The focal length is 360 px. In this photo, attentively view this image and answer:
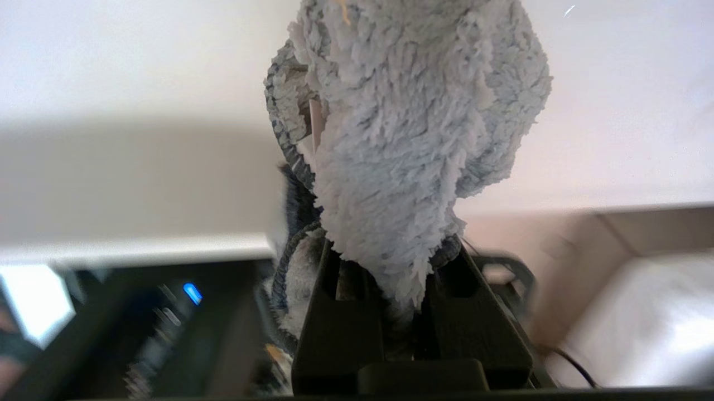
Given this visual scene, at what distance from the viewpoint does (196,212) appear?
0.291 m

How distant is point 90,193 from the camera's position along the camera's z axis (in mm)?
294

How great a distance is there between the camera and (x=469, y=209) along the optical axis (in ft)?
0.946

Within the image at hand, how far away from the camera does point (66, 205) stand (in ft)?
0.975

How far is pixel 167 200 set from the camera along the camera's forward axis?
0.953ft

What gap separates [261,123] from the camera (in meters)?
0.269

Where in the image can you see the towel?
(413, 128)

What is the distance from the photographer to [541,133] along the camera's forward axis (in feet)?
0.803

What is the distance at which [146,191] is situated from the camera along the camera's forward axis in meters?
0.290
